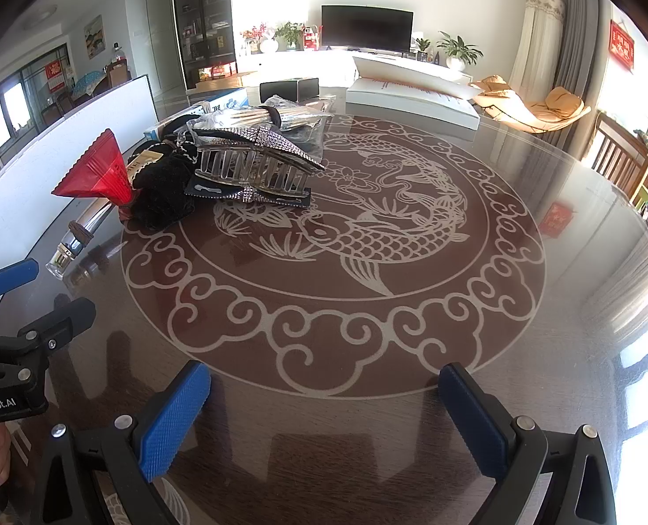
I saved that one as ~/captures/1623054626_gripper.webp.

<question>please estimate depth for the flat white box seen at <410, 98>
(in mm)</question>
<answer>The depth is 328 mm.</answer>
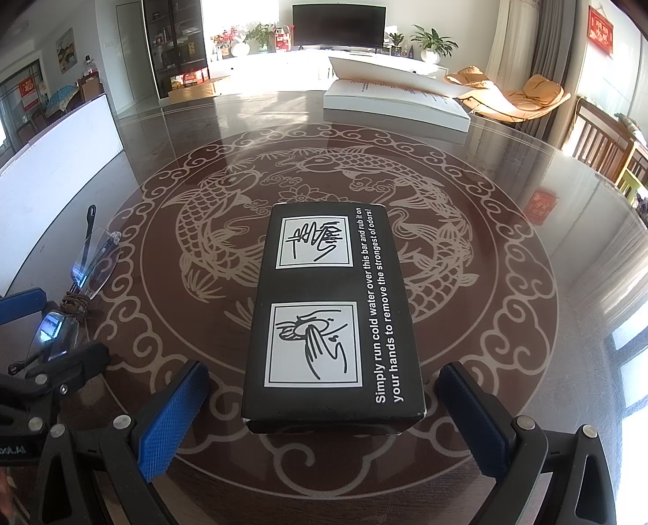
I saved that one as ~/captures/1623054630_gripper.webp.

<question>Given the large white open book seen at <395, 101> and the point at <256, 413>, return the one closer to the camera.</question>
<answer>The point at <256, 413> is nearer.</answer>
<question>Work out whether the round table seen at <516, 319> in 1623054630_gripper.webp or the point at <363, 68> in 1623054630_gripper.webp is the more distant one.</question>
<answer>That would be the point at <363, 68> in 1623054630_gripper.webp.</answer>
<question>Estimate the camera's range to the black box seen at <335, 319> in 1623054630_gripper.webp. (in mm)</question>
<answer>The black box seen at <335, 319> in 1623054630_gripper.webp sits about 88 mm away.</answer>
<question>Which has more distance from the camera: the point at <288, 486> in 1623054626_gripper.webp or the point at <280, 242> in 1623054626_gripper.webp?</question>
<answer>That's the point at <280, 242> in 1623054626_gripper.webp.</answer>
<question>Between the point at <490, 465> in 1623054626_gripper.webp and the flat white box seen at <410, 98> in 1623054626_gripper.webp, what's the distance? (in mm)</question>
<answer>Somewhere around 414 mm.</answer>
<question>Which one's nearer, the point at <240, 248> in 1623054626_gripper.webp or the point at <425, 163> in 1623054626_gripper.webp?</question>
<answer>The point at <240, 248> in 1623054626_gripper.webp.</answer>
